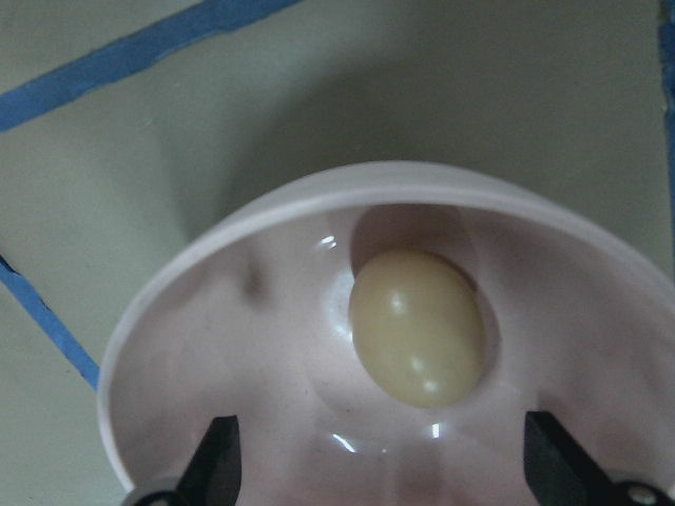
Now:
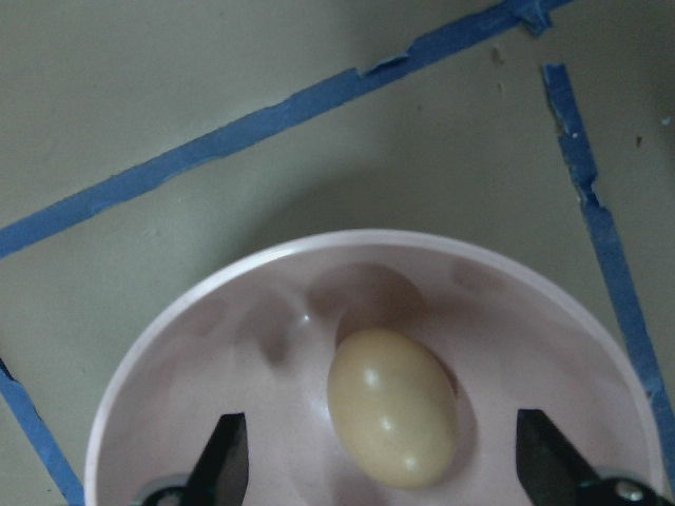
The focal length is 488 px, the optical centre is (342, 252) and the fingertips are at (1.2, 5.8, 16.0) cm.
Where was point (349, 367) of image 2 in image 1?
[374, 293]
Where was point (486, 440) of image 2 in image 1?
[509, 358]
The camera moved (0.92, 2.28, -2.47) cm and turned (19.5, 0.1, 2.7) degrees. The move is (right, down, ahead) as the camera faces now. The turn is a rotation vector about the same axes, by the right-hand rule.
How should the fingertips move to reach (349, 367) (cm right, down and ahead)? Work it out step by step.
In image 1: (374, 293)
Lens distortion: small
Without the rotation = (374, 293) rotated by (-19.5, -0.1, -2.7) degrees = (382, 471)
Shift in y = 471 − 367 = 104 px
Pixels from centre = 471 − 252 = 219 px
Depth = (focal length × move down − pixels from centre × move ahead) ÷ shift = (488 × 2.28 − 219 × (-2.47)) ÷ 104 = (1112.64 − (-540.93)) ÷ 104 = 1653.57 ÷ 104 = 15.9 cm
Right of the camera = (x − centre x) × depth ÷ focal length = (349 − 342) × 15.9 ÷ 488 = 0.2 cm
Down from the camera = (y − centre y) × depth ÷ focal length = (367 − 252) × 15.9 ÷ 488 = 3.7 cm
From the fingertips = (right, down, depth) − fingertips = (0.2, 3.7, 15.9) − (1.2, 5.8, 16.0) = (-1.0, -2.1, -0.1) cm
Between the fingers? no
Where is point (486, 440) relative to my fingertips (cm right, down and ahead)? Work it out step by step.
In image 1: (509, 358)
Lens distortion: small
Without the rotation = (509, 358) rotated by (-19.5, -0.1, -2.7) degrees = (542, 544)
Shift in y = 544 − 440 = 104 px
Pixels from centre = 544 − 252 = 292 px
Depth = (focal length × move down − pixels from centre × move ahead) ÷ shift = (488 × 2.28 − 292 × (-2.47)) ÷ 104 = (1112.64 − (-721.24)) ÷ 104 = 1833.88 ÷ 104 = 17.6 cm
Right of the camera = (x − centre x) × depth ÷ focal length = (486 − 342) × 17.6 ÷ 488 = 5.2 cm
Down from the camera = (y − centre y) × depth ÷ focal length = (440 − 252) × 17.6 ÷ 488 = 6.8 cm
From the fingertips = (right, down, depth) − fingertips = (5.2, 6.8, 17.6) − (1.2, 5.8, 16.0) = (4.0, 1.0, 1.6) cm
Between the fingers? maybe
